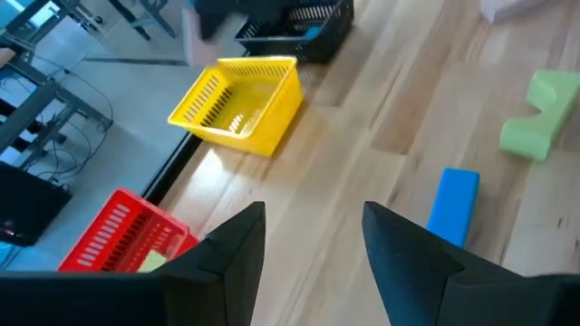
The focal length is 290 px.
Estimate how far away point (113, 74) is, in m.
3.356
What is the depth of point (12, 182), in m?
2.115
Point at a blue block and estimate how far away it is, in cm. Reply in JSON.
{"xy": [449, 221], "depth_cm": 20.8}
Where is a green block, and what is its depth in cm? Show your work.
Pixel: (530, 131)
Edge pixels: (518, 153), (561, 72)
Size in pixels = √((561 - 518)² + (153 - 72)²) = 92 px
Physical size ≈ 6.6 cm
Distance from the camera = focal length · physical size / size in pixels = 290 · 6.6 / 92 = 20.8 cm
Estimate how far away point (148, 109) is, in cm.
251.2
